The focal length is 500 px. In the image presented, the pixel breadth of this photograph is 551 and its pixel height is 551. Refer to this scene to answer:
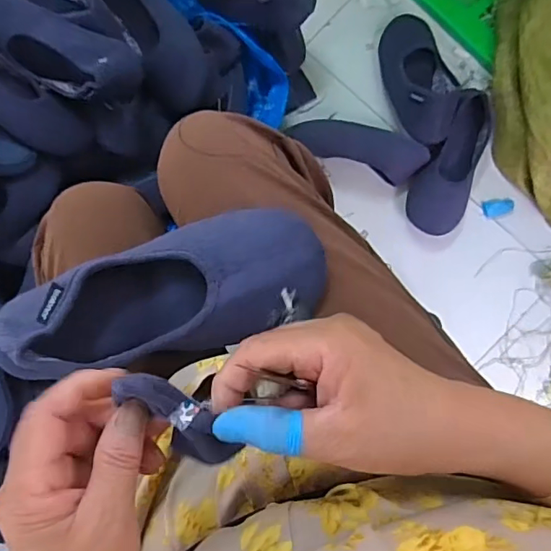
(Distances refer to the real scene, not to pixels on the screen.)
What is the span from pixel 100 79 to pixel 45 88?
9.7cm

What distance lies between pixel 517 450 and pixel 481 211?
75.6 centimetres

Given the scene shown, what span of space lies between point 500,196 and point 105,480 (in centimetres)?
88.2

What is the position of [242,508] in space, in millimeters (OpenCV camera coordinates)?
(-22, 155, 318)

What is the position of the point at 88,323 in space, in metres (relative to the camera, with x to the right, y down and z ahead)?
(-0.145, 0.038, 0.383)

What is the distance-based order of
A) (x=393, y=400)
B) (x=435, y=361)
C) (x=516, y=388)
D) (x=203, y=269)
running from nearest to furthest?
(x=393, y=400) → (x=203, y=269) → (x=435, y=361) → (x=516, y=388)

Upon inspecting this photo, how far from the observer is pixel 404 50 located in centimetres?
94.7

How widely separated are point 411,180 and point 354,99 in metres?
0.187

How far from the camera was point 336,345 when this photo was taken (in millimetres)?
228

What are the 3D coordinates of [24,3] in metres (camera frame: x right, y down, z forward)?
(-0.331, -0.353, 0.697)

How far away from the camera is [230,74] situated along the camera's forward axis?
888mm

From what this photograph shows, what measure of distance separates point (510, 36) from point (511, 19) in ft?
0.088

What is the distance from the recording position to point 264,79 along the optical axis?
973 mm

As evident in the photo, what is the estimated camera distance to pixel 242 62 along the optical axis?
903 millimetres

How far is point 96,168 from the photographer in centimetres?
78.1

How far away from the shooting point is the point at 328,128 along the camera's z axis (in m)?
0.899

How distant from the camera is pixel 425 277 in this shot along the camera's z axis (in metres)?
0.922

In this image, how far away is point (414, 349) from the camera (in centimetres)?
41.3

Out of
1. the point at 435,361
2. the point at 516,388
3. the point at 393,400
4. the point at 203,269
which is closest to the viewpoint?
the point at 393,400

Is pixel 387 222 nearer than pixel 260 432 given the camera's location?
No

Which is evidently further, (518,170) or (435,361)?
(518,170)

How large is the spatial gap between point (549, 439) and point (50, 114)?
0.722 metres

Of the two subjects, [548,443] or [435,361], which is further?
[435,361]
